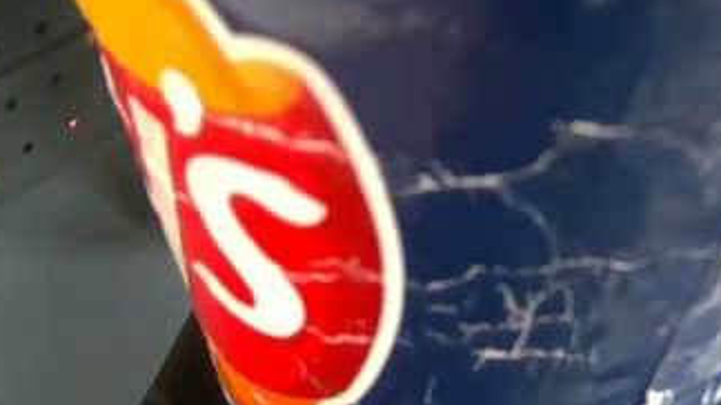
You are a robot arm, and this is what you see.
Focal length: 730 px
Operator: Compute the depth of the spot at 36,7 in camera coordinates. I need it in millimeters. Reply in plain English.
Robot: That's 318mm.
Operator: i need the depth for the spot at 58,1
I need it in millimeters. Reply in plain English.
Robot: Depth: 327mm.
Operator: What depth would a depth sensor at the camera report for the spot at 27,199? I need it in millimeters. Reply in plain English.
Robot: The depth is 344mm.
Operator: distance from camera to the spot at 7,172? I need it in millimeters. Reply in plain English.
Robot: Somewhere near 335mm.
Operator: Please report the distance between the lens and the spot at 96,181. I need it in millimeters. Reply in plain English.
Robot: Approximately 364mm.
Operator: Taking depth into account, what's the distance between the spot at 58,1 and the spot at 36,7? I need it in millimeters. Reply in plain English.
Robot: About 12mm.
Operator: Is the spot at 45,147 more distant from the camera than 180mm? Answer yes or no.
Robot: Yes.
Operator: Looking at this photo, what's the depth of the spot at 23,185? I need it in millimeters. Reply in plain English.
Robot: That's 344mm.
